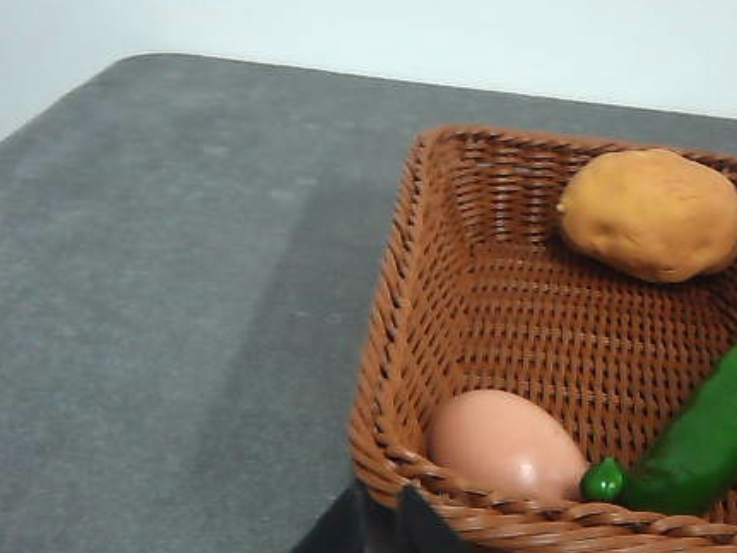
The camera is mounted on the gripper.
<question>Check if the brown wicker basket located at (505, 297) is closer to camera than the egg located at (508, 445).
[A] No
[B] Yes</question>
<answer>[A] No</answer>
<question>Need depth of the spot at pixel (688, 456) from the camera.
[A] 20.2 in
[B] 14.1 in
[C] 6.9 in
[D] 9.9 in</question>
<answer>[D] 9.9 in</answer>
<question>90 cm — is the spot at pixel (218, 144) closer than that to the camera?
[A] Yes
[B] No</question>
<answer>[A] Yes</answer>
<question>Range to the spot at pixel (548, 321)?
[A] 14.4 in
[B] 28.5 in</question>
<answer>[A] 14.4 in</answer>
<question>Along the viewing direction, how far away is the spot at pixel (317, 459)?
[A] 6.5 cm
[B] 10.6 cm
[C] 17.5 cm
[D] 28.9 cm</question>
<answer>[D] 28.9 cm</answer>
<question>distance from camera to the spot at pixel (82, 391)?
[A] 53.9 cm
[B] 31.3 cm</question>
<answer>[B] 31.3 cm</answer>
